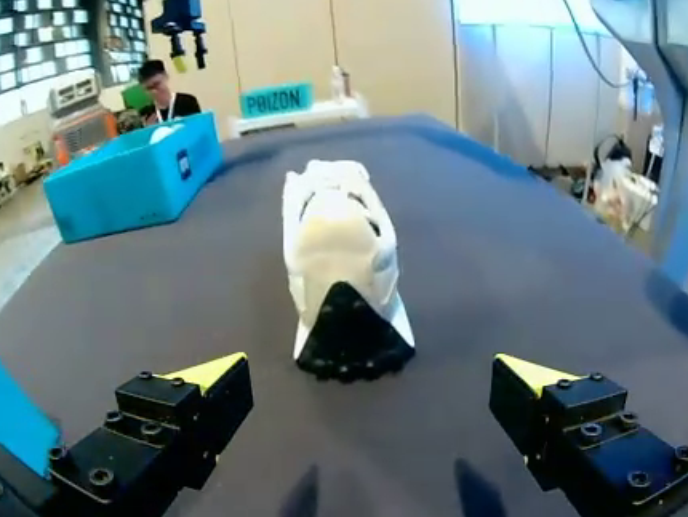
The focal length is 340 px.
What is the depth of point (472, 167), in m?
0.617
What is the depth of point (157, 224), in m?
0.505
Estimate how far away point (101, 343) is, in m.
0.259
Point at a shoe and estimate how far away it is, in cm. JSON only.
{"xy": [338, 240], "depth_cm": 19.9}
